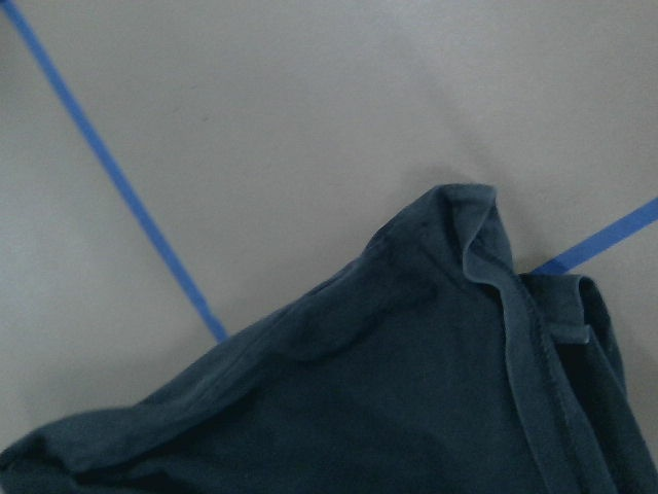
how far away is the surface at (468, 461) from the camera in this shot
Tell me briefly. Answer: 10 inches or so.
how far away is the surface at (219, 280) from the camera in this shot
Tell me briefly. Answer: 12 inches or so.
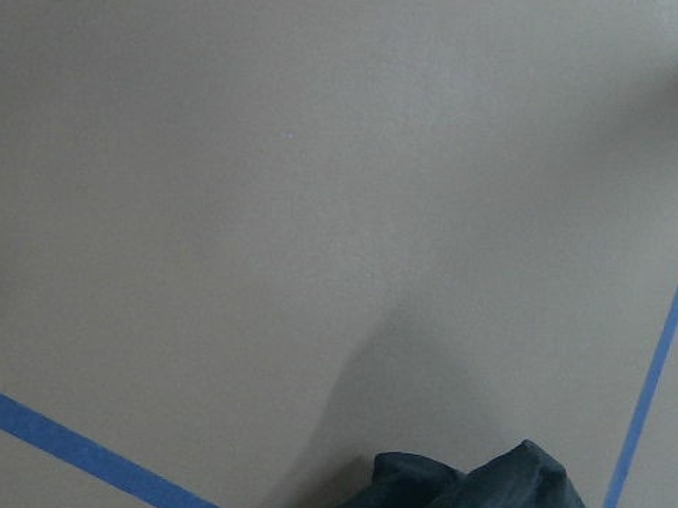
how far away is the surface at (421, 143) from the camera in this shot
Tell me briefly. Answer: 12 inches or so.
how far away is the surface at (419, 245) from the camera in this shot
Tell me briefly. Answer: 12 inches or so.
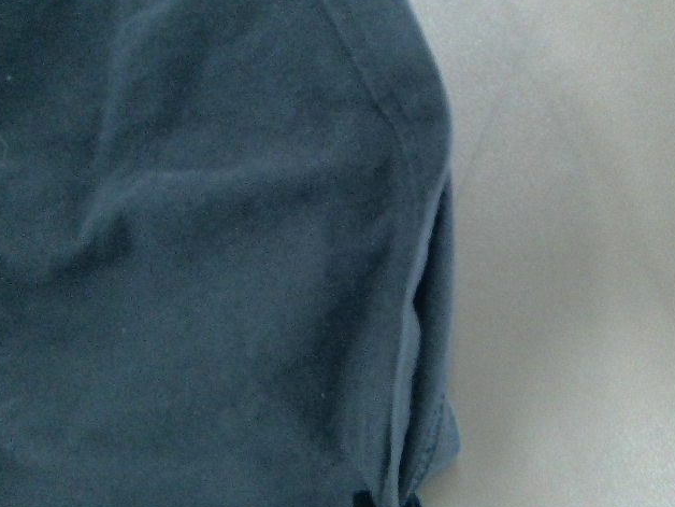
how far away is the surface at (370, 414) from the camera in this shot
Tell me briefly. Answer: 6 inches or so.
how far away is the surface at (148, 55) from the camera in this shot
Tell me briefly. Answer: 6 inches or so.
